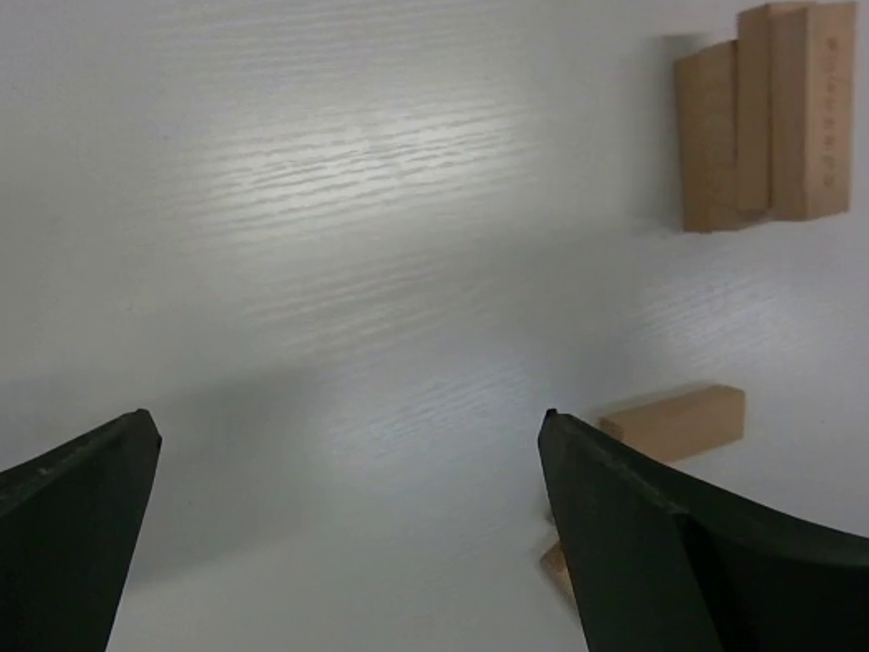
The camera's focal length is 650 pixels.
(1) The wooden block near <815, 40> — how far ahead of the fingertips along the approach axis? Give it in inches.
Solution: Looks like 5.7 in.
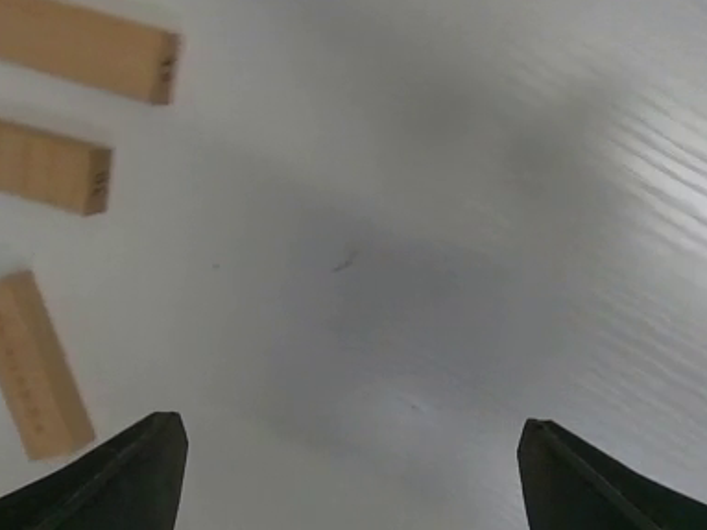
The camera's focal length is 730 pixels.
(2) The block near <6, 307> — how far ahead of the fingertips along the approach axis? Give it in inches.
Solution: Looks like 4.5 in.
